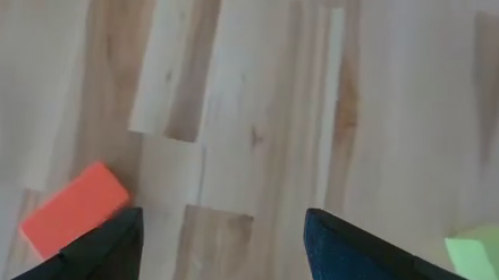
**Give the horizontal offset in the image from the fingertips to the green block. Use cm. Reply in plain English.**
Laterally, the green block lies away from the gripper tips by 15.9 cm right.

**What is the up/down distance the TCP must travel in the tool frame to align with the green block, in cm? Reply in plain English.**
On the wrist cam picture, the green block is away from where the fingers aim, vertically, by 6.3 cm down.

**How far in the gripper's pointing direction does the green block lie beyond the fingertips, in cm? Reply in plain English.**
The along-axis distance from the fingertips to the green block works out to 8.2 cm.

